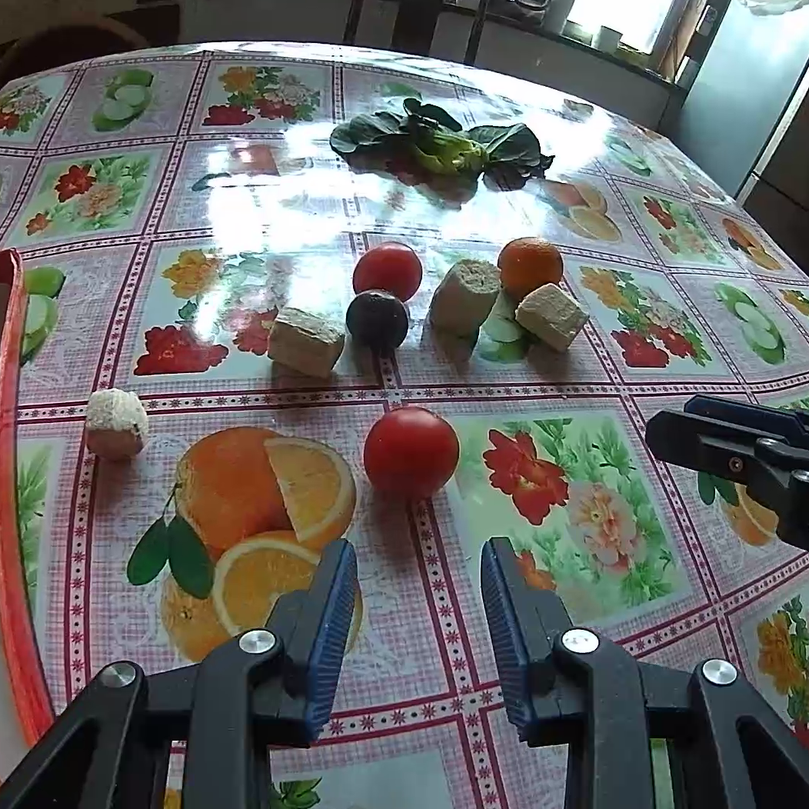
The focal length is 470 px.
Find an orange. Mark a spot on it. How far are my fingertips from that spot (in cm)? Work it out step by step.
Where the fingertips would meet: pixel (416, 553), depth ≈ 13.1 cm
Orange: pixel (314, 477), depth ≈ 16.6 cm
Ahead = object depth - fingertip depth = 16.6 - 13.1 = 3.5 cm
Right of the fingertips ≈ -3.6 cm
Down from the fingertips ≈ -1.8 cm
Total distance = sqrt(ahead^2 + right^2 + down^2) = sqrt(3.5^2 + (-3.6)^2 + (-1.8)^2) = 5.3 cm
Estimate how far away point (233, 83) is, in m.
0.301
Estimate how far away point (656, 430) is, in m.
0.156
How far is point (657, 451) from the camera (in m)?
0.156
